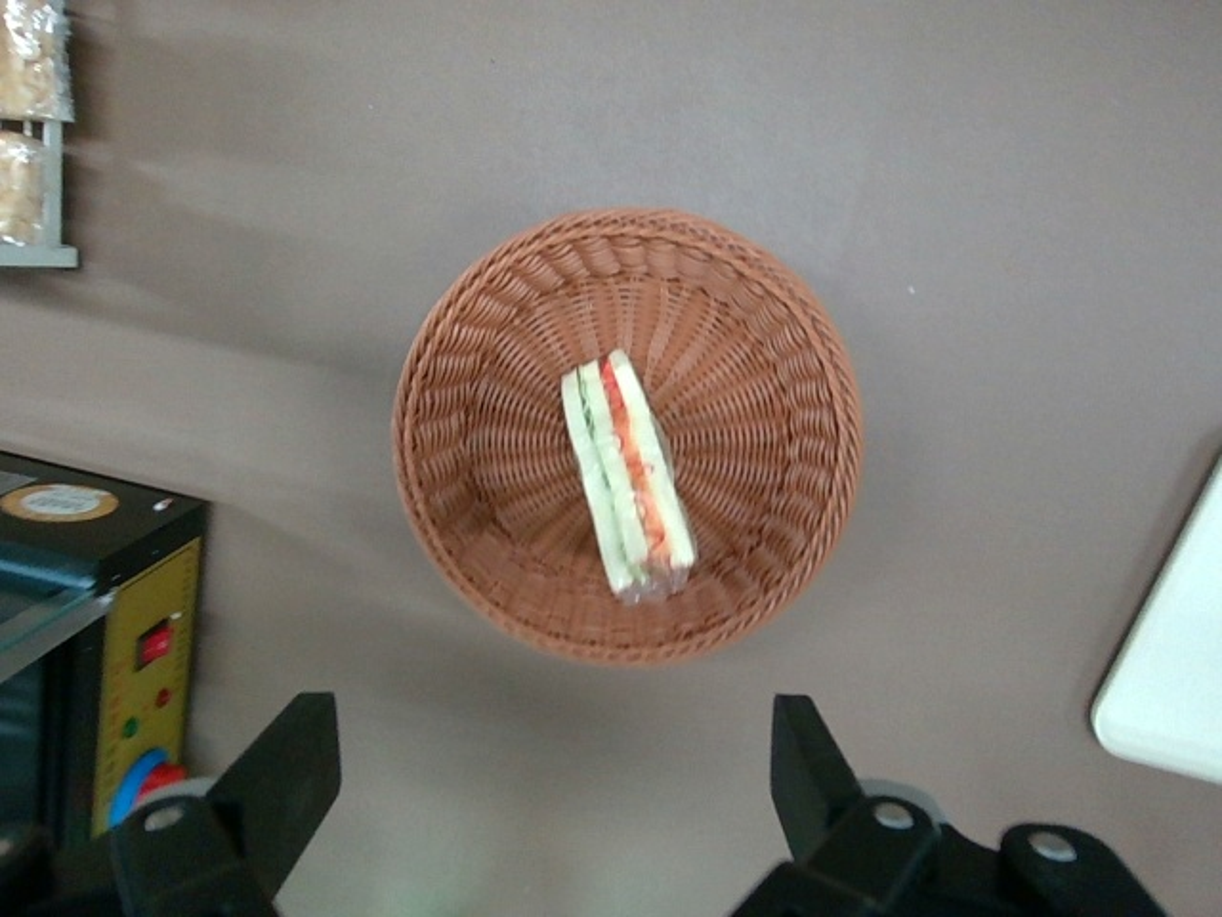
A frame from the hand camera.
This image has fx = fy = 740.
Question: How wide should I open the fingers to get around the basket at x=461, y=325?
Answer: roughly 29.3 cm

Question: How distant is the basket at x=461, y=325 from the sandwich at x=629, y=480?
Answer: roughly 14.4 cm

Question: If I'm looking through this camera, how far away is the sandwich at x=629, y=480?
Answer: roughly 43.1 cm

